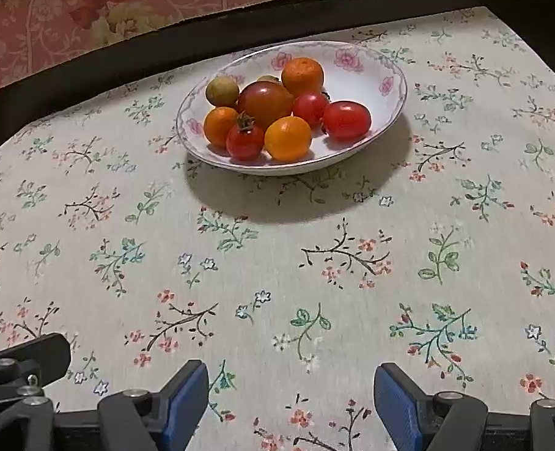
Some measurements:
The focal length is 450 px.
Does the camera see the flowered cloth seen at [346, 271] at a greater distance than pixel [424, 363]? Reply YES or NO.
YES
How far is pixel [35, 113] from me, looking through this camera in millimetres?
515
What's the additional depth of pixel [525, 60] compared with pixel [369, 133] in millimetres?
56
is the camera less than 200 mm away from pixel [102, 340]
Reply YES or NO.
NO
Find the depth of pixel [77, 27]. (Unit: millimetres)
455
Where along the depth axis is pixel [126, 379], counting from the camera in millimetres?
247
